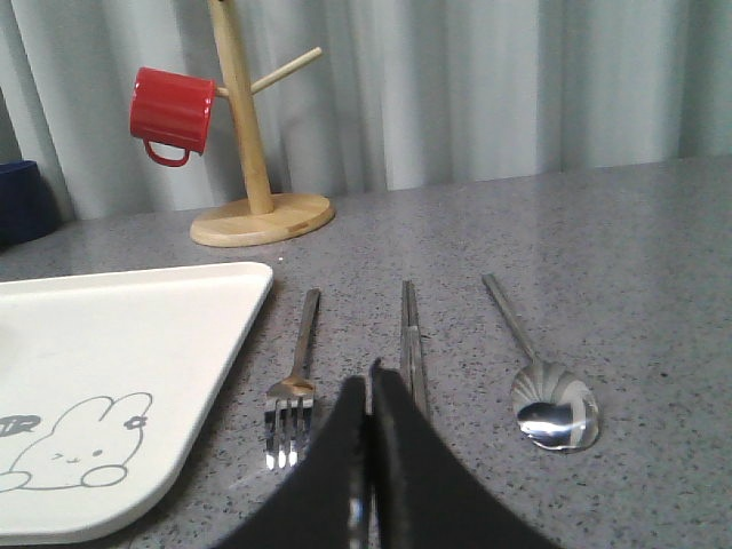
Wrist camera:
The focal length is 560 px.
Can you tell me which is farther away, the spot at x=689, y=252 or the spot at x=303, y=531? The spot at x=689, y=252.
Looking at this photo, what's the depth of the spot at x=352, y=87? 63.9 cm.
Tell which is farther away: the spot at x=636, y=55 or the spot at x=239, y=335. The spot at x=636, y=55.
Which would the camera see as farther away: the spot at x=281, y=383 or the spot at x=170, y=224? The spot at x=170, y=224.
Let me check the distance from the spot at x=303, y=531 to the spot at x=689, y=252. 42.3 cm.
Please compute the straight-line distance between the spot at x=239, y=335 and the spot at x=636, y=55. 52.4 cm.
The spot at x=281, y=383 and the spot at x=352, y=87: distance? 44.2 cm.
